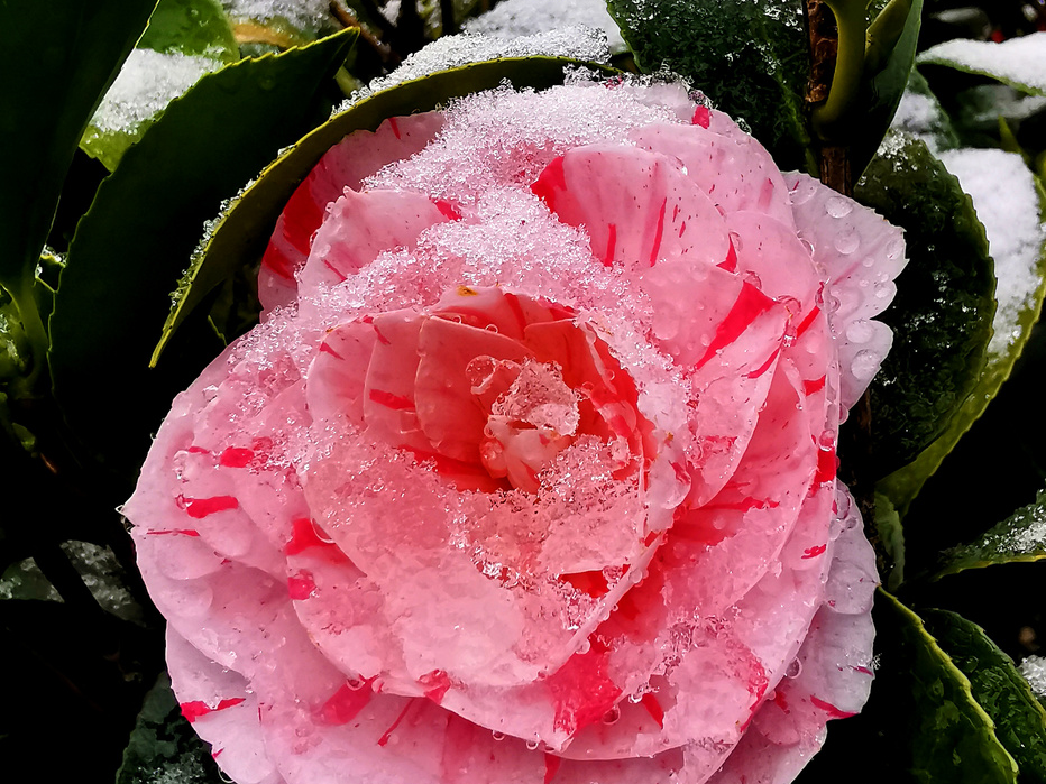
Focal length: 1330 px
Find the distance between the dark green leaf at [167, 237] and the camera. Looks like 164 millimetres.
Find the distance between the camellia flower and the camera. Looks like 155 millimetres.
Find the distance between the leaf with serrated edge at [300, 162] and the camera. Looks like 154 millimetres.
